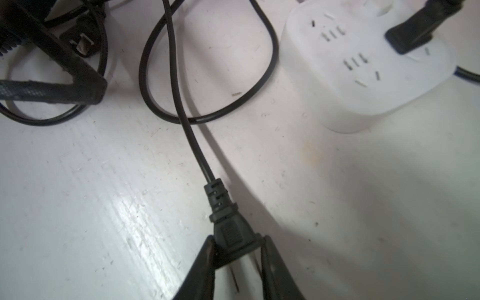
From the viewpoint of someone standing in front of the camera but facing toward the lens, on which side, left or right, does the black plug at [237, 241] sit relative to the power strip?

right

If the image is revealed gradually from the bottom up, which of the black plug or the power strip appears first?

the black plug

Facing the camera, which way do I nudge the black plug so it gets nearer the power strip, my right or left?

left

